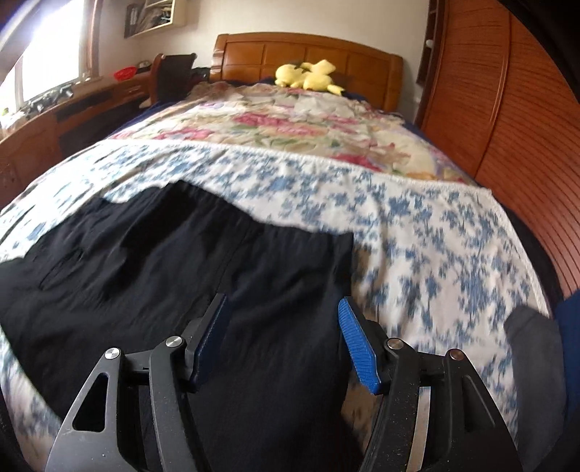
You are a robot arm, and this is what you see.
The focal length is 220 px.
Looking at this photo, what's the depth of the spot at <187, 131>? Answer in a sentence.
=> From where the picture was taken, the spot at <187, 131> is about 62.6 cm away.
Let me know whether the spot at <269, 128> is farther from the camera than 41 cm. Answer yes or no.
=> Yes.
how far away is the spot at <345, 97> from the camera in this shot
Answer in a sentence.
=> The distance from the camera to the spot at <345, 97> comes out to 116.6 cm.
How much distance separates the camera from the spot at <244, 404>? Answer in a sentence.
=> From where the picture was taken, the spot at <244, 404> is about 13.2 cm away.
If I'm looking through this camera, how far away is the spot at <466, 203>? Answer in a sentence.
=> The z-distance from the camera to the spot at <466, 203> is 37.3 cm.
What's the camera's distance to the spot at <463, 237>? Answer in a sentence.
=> Seen from the camera, the spot at <463, 237> lies at a depth of 31.2 cm.
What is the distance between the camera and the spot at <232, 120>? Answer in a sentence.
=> Measured from the camera, the spot at <232, 120> is 73.9 cm away.
